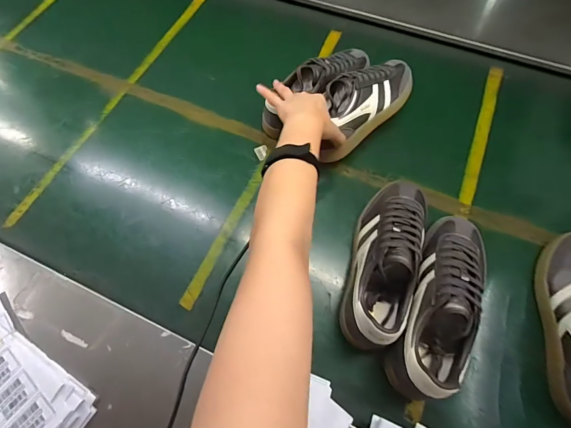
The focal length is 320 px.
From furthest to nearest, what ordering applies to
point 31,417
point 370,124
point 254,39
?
point 254,39, point 370,124, point 31,417

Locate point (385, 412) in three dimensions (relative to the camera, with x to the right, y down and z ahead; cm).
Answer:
(13.0, 26.3, 43.8)

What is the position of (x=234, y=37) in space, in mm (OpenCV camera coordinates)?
(-119, -401, 716)

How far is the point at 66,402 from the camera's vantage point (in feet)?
1.246

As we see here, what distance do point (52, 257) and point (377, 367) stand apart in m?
0.526

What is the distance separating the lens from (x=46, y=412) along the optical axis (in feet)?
1.206

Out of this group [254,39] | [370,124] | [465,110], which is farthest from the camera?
[465,110]

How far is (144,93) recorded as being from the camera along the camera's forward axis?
0.644 m

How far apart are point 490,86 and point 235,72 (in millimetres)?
529

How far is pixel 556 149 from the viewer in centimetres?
83.5

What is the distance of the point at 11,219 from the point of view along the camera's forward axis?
1.697 ft

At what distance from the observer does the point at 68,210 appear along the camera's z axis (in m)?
0.528

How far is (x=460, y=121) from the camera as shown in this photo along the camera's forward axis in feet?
2.759

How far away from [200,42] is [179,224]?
0.436 m

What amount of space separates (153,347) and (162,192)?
0.873 feet

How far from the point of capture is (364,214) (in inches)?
21.08

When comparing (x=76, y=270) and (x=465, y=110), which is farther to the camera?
(x=465, y=110)

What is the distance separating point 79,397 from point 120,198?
0.998 ft

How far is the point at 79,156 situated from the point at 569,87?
102.2cm

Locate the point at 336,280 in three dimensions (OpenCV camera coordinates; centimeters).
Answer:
(7.9, 10.6, 52.1)

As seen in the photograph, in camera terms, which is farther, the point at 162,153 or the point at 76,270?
the point at 162,153

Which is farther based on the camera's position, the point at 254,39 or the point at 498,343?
the point at 254,39

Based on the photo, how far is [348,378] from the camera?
18.01 inches
